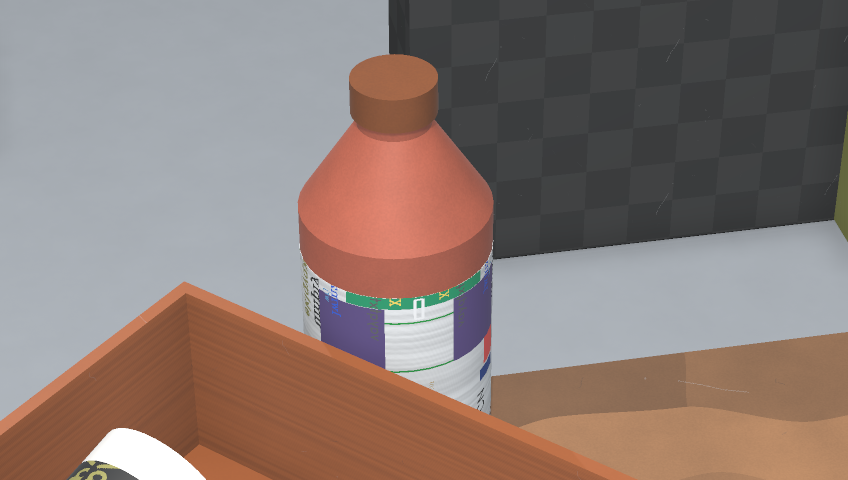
Input: does the camera sit more than 0.6 meters from the point at x=206, y=425
Output: Yes
Input: is the bottle at x=401, y=238 more distant from the lens than the point at x=3, y=231
Output: No
Input: What's the z-distance of the point at x=65, y=283 from the camera? A rough figure will do.
Output: 2.3 meters
